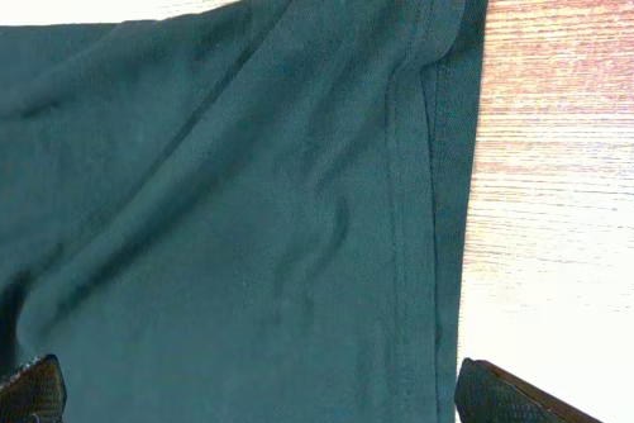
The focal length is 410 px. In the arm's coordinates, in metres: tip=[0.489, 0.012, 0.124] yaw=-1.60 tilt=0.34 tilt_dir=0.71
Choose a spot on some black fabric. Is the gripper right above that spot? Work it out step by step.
Black fabric: at (167, 196)
Where the gripper would land: (327, 249)
Error right in the image ≈ -0.095 m
Error up in the image ≈ 0.025 m
Image right, in the arm's axes = (cos(yaw), sin(yaw)) = (cos(-1.60), sin(-1.60)) = (-0.029, -1.000)
Image up, in the arm's axes = (-sin(yaw), cos(yaw)) = (1.000, -0.029)
Move = error right × image right + error up × image up = -0.095 × (-0.029, -1.000) + 0.025 × (1.000, -0.029) = (0.028, 0.094) m
New position = tip + move = (0.489, 0.012) + (0.028, 0.094) = (0.517, 0.106) m
Distance to move = √(0.028² + 0.094²) = 0.098 m
Lined up (within 0.02 m)? 0.098 ≥ 0.02, so no
